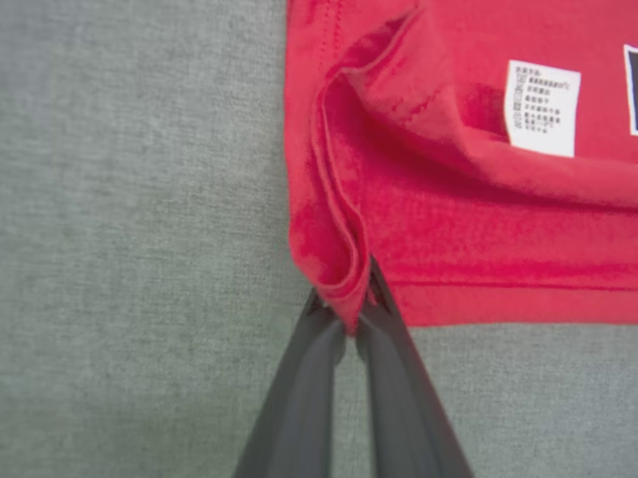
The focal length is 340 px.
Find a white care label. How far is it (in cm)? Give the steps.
Location: (542, 107)
Edge pixels: (536, 150), (546, 66)
Span in pixels = √((546 - 536)² + (150 - 66)²) = 85 px
Real span ≈ 2.9 cm
Depth = focal length · real span / span in pixels = 340 · 2.9 / 85 = 11.6 cm
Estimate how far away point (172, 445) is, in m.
0.102
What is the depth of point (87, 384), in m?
0.098
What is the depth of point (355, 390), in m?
0.112
